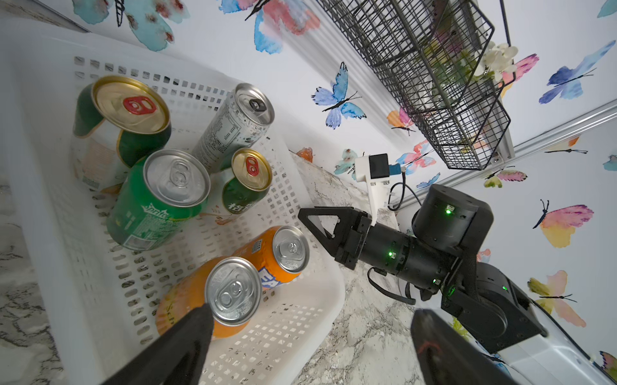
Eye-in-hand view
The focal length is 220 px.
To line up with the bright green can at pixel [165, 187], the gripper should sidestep left.
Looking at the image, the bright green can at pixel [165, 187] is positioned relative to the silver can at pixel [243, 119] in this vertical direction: down.
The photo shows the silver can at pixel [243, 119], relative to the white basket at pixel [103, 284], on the right.
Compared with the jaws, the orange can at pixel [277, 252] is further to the left in the image.
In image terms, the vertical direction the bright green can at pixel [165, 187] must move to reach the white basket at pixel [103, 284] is down.
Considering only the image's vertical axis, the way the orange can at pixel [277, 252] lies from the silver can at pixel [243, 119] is down.
